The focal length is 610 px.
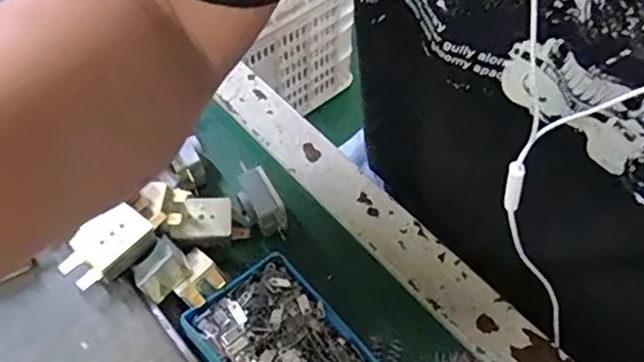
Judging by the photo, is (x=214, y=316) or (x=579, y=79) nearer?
(x=579, y=79)

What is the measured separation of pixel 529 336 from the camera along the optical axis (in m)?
0.353

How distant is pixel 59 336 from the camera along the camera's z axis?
1.068 feet

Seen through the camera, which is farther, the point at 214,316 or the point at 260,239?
the point at 260,239

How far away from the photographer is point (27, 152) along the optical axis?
0.640 feet

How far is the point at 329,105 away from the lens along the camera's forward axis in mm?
1361

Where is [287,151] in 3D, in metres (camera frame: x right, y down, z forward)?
(-0.025, -0.021, 0.434)

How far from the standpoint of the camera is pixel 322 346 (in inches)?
13.23

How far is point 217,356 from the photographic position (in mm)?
329

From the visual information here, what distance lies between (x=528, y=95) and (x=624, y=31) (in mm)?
68

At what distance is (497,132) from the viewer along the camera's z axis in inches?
14.26

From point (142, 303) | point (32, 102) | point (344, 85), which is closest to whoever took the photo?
point (32, 102)

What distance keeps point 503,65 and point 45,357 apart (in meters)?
0.277

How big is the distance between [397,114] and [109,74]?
0.193 meters

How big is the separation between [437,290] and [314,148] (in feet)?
0.437

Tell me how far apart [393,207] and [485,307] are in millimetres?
86

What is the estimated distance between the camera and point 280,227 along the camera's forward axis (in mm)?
389

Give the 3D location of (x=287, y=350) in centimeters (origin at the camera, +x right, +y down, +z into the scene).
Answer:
(-1.9, 9.4, 33.5)

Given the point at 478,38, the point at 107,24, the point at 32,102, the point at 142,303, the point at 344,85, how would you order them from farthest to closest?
the point at 344,85 → the point at 142,303 → the point at 478,38 → the point at 107,24 → the point at 32,102

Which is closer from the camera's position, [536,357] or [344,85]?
[536,357]

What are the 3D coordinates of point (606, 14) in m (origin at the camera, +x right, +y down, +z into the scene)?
(0.106, -0.062, 0.226)

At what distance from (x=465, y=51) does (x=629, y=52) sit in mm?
75

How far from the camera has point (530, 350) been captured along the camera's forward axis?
0.349 m
